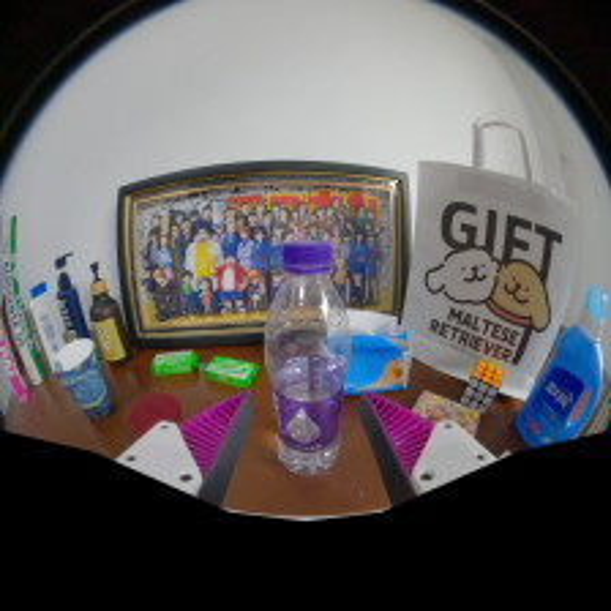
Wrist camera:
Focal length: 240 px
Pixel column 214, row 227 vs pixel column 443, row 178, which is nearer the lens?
pixel column 443, row 178
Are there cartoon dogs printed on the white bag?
Yes, the white bag has two cartoon dogs on it.
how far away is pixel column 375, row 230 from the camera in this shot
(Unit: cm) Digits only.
45
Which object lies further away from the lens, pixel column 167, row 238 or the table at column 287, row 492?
pixel column 167, row 238
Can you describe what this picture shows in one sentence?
A gripper with purple-lined fingers is positioned around a clear plastic bottle on a brown table, with a framed cartoon picture, a white gift bag and various household items behind it.
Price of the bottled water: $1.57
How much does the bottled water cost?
It costs $1.57.
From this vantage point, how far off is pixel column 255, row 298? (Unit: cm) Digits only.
44
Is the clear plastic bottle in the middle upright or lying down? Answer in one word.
Upright
